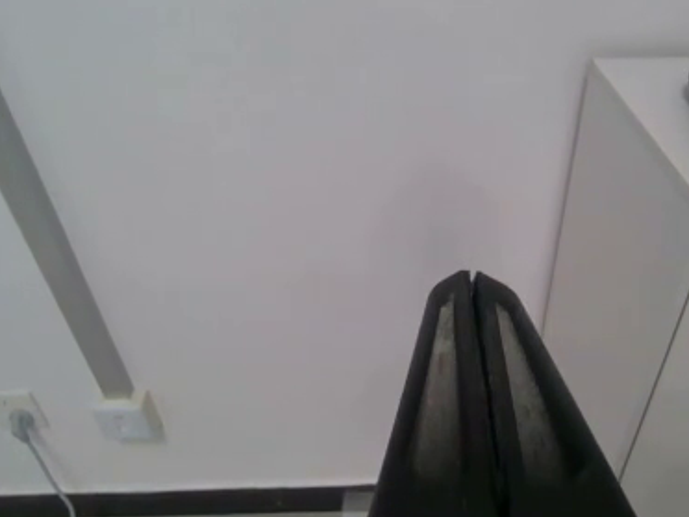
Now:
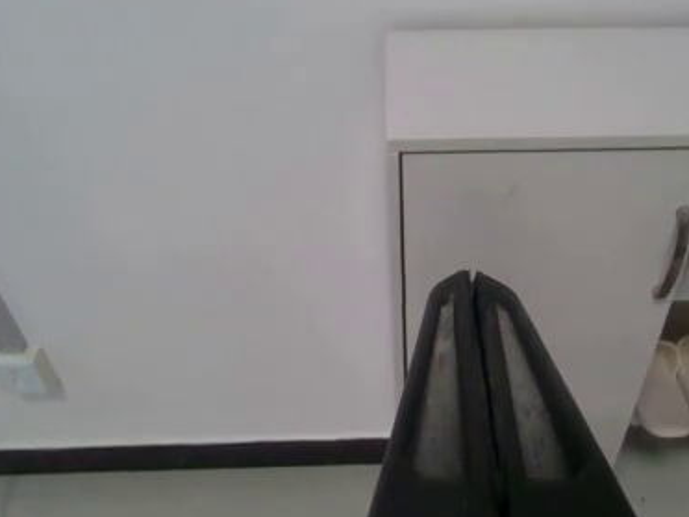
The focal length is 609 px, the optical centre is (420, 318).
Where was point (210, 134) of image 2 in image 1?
[368, 168]
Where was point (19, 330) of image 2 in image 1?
[127, 375]
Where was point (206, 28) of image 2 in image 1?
[382, 52]
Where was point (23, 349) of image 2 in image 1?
[129, 394]
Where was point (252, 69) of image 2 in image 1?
[427, 97]
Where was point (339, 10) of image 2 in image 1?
[536, 31]
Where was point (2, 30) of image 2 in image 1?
[154, 56]
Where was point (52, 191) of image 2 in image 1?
[185, 230]
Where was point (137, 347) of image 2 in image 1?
[253, 391]
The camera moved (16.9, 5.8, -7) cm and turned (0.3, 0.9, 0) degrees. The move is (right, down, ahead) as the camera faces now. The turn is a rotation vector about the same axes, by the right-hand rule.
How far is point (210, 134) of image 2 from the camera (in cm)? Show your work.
Same point in image 1: (368, 168)
Lens distortion: small
Corrected for the turn = (368, 168) rotated by (-0.3, -0.9, 0) degrees = (358, 171)
Shift in x = 358 − 210 = 148 px
Pixels from centre = 358 − 420 = -62 px
Depth = (focal length × move right − pixels from centre × move ahead) / shift = (609 × 16.9 − (-62) × (-7)) / 148 = (10292.1 − 434) / 148 = 9858.1 / 148 = 66.6 cm
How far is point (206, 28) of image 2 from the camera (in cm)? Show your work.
Same point in image 1: (382, 52)
Lens distortion: small
Corrected for the turn = (382, 52) rotated by (-0.3, -0.9, 0) degrees = (372, 55)
Shift in x = 372 − 206 = 166 px
Pixels from centre = 372 − 420 = -48 px
Depth = (focal length × move right − pixels from centre × move ahead) / shift = (609 × 16.9 − (-48) × (-7)) / 166 = (10292.1 − 336) / 166 = 9956.1 / 166 = 60.0 cm
